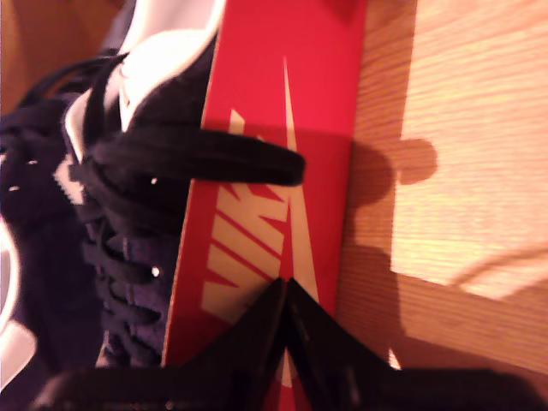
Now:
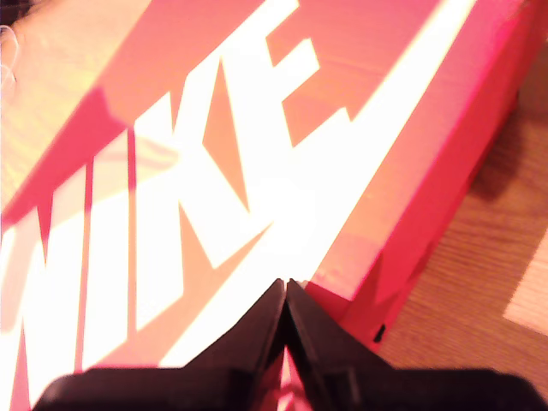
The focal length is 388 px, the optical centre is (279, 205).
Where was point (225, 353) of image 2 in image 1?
on the gripper
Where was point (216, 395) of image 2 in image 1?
on the gripper
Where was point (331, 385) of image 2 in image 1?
on the gripper
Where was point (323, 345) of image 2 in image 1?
on the gripper
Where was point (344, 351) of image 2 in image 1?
on the gripper
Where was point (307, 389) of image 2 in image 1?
on the gripper
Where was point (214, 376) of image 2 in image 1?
on the gripper
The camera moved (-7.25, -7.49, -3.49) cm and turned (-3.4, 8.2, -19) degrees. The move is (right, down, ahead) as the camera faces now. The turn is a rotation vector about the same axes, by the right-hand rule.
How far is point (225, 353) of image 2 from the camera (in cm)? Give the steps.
Match in image 1: it moves with the camera, so can't triangulate
Depth by eye ≈ 8.3 cm
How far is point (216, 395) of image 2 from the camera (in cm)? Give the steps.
Match in image 1: it moves with the camera, so can't triangulate
Depth by eye ≈ 5.3 cm
